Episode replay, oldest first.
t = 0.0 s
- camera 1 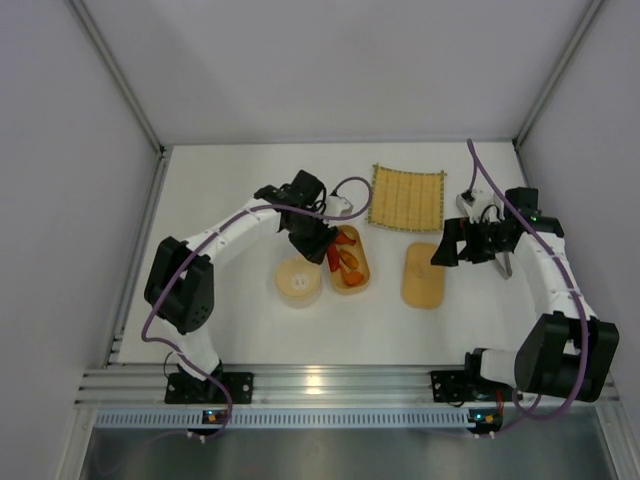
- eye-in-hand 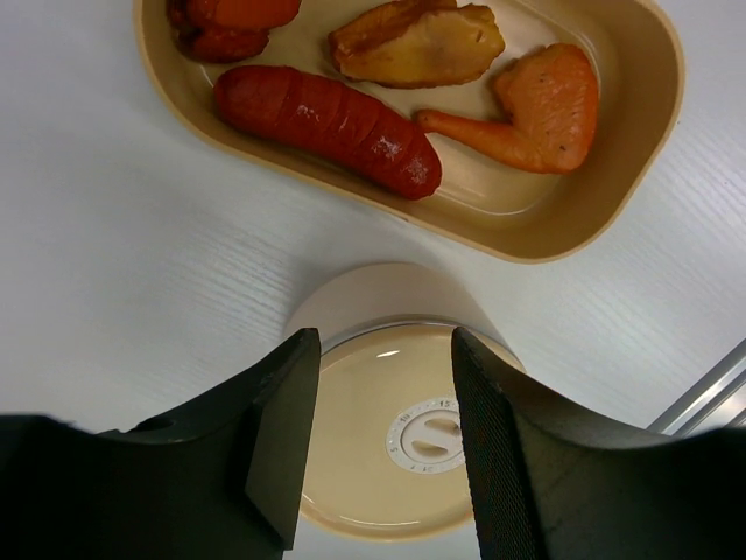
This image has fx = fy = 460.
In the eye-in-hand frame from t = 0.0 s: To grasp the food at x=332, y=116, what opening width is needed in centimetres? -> 2.8cm
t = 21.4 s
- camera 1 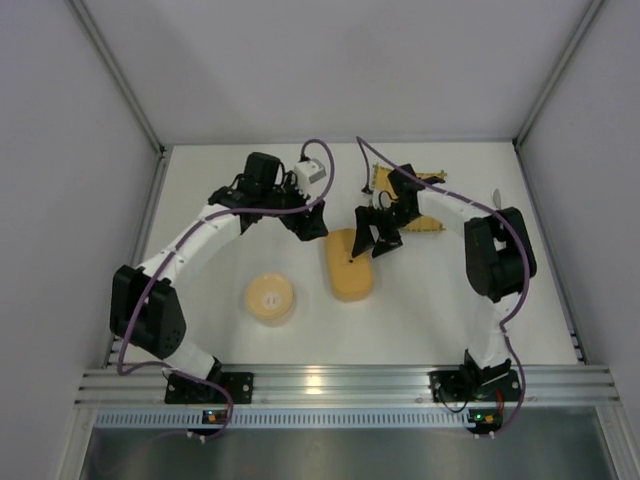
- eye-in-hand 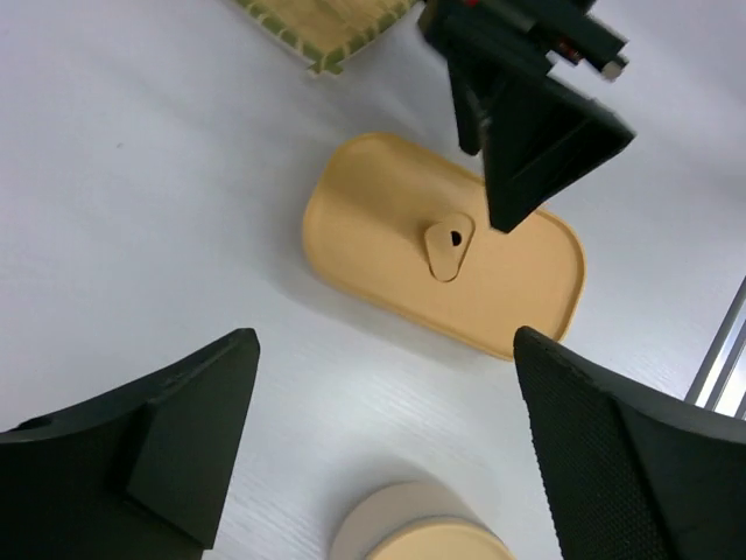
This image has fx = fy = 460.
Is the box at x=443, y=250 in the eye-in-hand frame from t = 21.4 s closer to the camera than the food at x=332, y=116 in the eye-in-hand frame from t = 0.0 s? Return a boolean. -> False
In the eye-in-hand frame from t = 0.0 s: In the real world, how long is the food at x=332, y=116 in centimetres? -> 9.1cm
